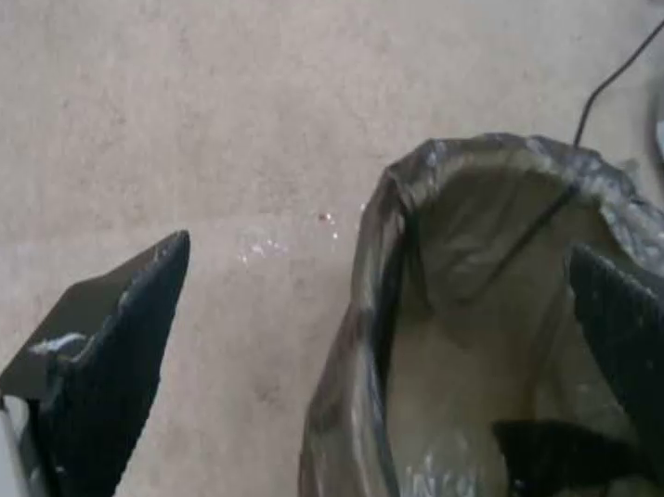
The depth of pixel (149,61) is 55cm.
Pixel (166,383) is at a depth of 42cm.
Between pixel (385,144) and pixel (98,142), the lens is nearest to pixel (98,142).
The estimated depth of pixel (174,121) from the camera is 53cm.
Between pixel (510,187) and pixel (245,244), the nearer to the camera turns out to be pixel (510,187).
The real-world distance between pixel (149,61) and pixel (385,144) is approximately 31cm.
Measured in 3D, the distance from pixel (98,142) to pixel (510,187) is 42cm.
